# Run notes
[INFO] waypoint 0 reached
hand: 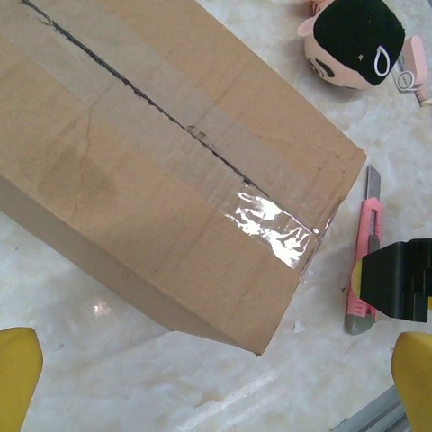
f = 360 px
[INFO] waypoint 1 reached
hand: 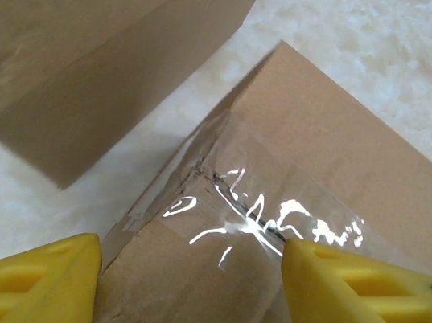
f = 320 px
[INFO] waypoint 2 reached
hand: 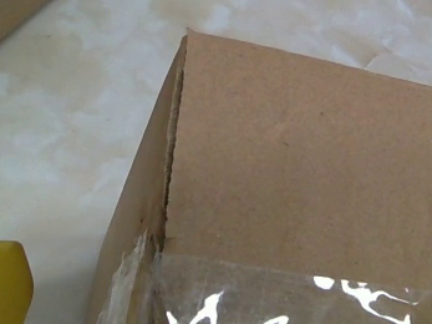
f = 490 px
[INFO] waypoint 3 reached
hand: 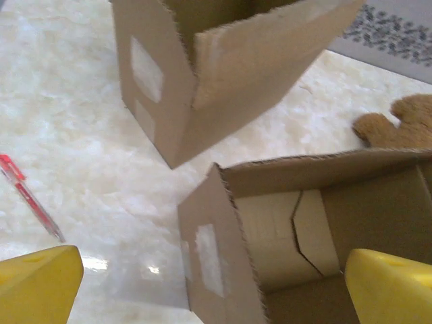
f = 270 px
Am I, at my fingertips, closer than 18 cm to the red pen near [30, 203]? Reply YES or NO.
NO

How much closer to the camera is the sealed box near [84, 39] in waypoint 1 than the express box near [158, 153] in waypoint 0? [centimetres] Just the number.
6.2

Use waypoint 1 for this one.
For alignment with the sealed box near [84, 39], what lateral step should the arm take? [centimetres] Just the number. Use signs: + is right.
-3.5

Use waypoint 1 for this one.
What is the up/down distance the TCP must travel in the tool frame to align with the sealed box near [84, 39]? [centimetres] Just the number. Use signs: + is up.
5.6

